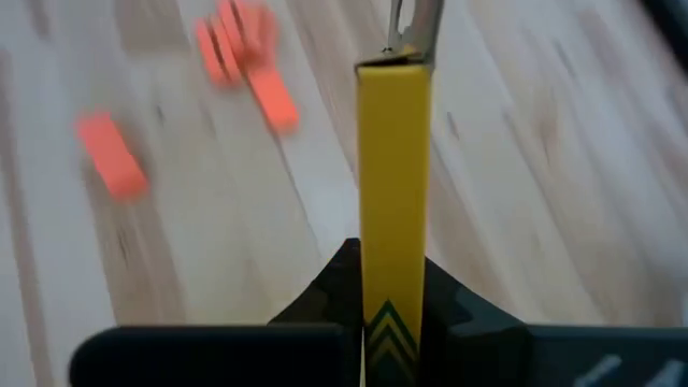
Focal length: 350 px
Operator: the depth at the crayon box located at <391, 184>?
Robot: Approximately 0.059 meters
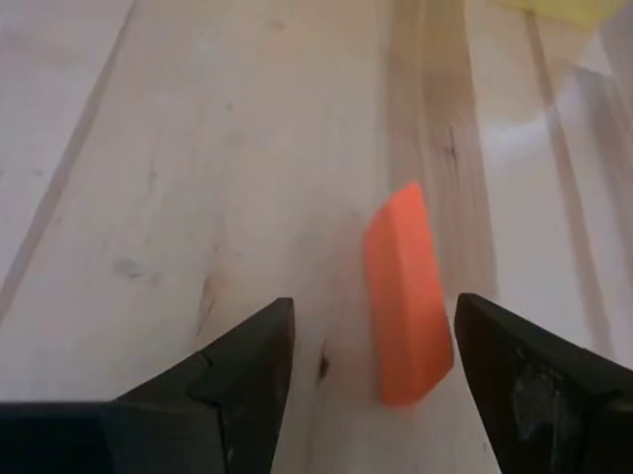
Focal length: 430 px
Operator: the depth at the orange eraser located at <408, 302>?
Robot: Approximately 0.106 meters
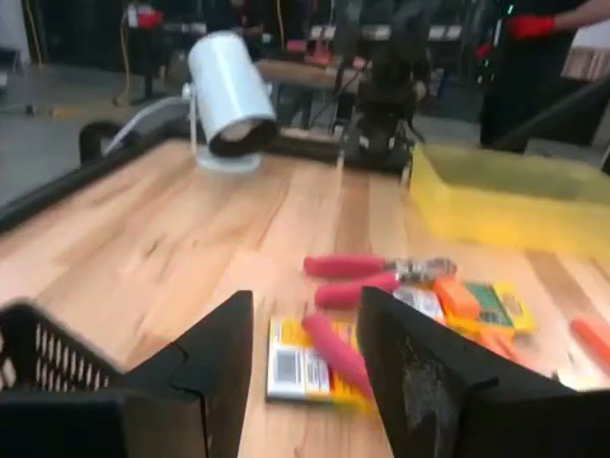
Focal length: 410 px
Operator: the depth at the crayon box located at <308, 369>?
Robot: Approximately 0.283 meters
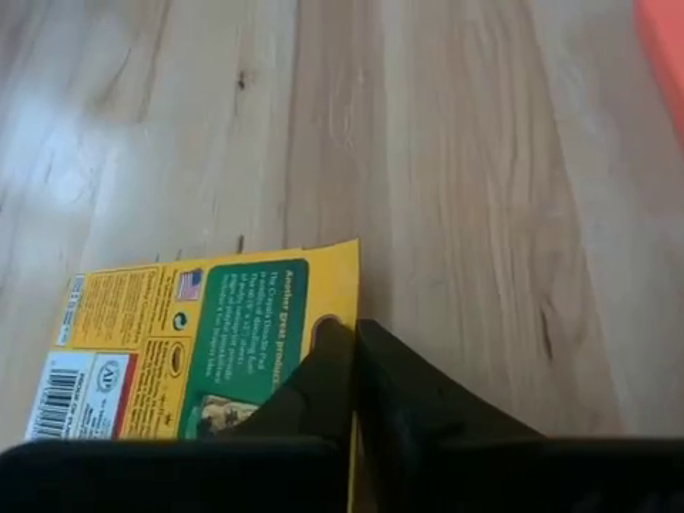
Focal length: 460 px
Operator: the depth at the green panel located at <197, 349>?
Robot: Approximately 0.115 meters
